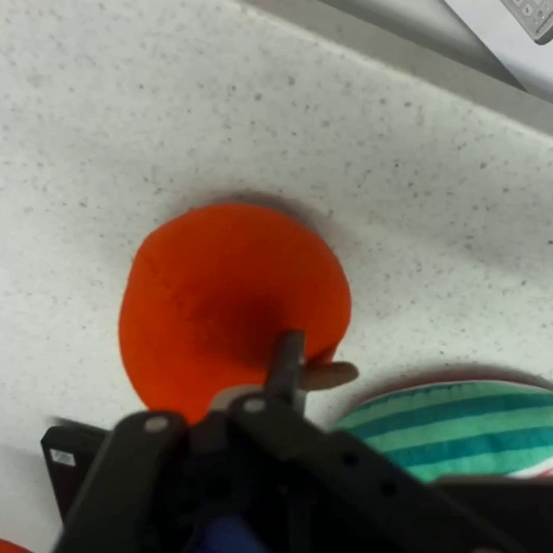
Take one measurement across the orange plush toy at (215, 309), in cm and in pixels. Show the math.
Real size ≈ 7.8 cm
Opposite edges: (118, 335), (345, 276)
Apparent size = √((345 - 118)² + (335 - 276)²) = 235 px
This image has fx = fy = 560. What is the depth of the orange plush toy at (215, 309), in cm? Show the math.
Distance = focal length · real size / apparent size = 560 · 7.8 / 235 = 18.6 cm
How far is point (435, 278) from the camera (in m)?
0.22
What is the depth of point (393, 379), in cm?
26.7
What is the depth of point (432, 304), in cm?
23.1
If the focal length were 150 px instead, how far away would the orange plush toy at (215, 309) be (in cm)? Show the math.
Distance = focal length · real size / apparent size = 150 · 7.8 / 235 = 5.0 cm
